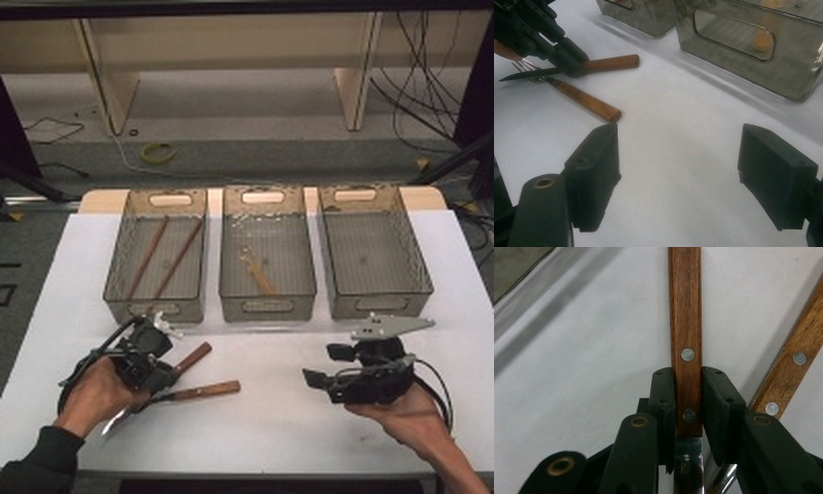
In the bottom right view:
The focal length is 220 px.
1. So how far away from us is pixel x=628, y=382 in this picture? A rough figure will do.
Along the camera's viewing axis, pixel x=628, y=382 is 11 cm out.
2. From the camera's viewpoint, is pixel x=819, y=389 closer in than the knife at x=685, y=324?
no
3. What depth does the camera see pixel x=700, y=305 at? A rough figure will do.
The distance from the camera to pixel x=700, y=305 is 9 cm.
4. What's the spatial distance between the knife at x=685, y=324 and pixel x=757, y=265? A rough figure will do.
The straight-line distance between the knife at x=685, y=324 and pixel x=757, y=265 is 6 cm.
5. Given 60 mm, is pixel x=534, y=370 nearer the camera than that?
no
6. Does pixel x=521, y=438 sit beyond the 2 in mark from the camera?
yes
